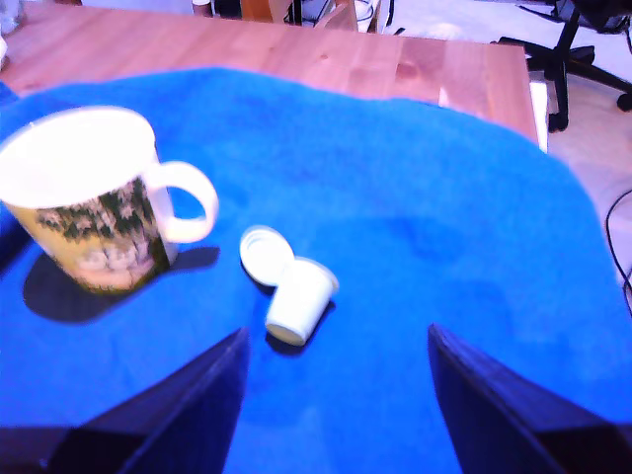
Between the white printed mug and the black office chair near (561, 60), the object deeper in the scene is the black office chair.
